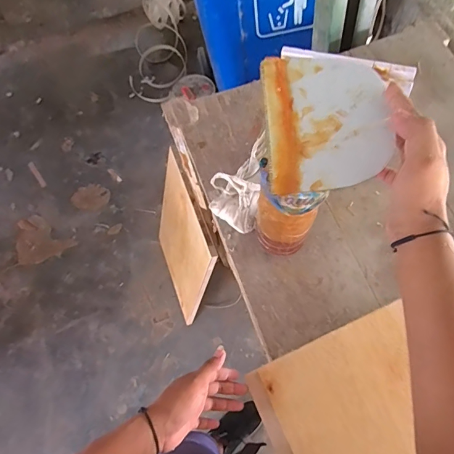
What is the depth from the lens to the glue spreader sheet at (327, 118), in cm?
37.4
